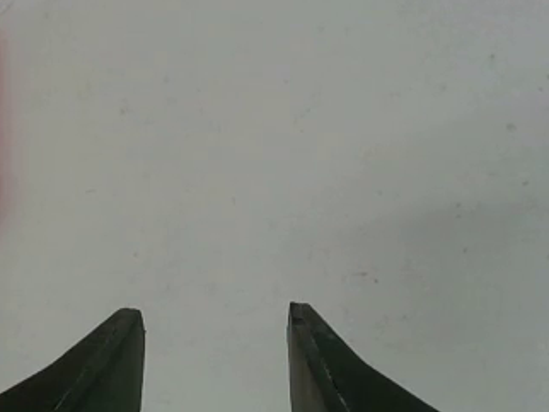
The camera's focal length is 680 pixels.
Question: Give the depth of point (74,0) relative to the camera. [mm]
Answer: That's 609mm.

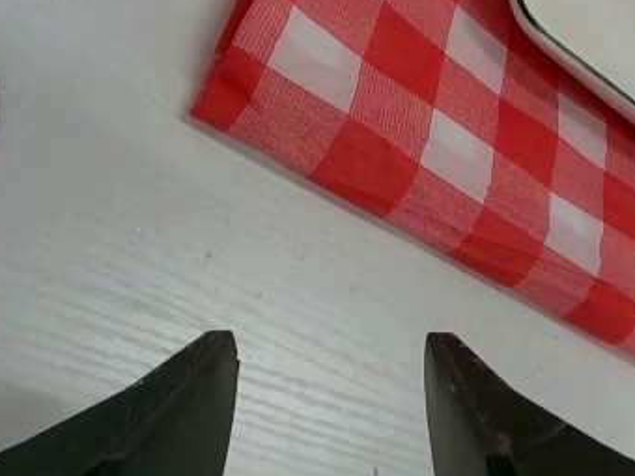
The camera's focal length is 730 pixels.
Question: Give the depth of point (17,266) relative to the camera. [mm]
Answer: That's 204mm.

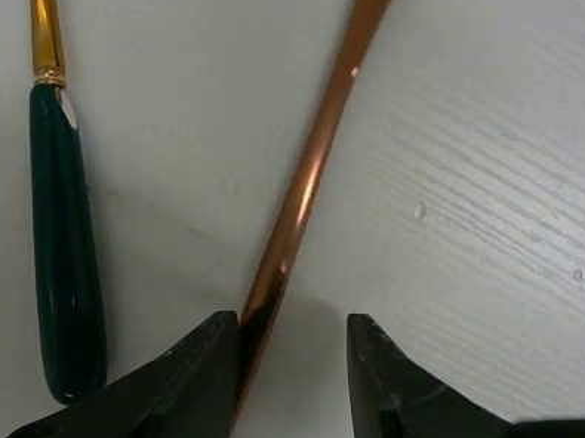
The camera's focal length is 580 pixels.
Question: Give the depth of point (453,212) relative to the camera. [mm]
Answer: That's 159mm.

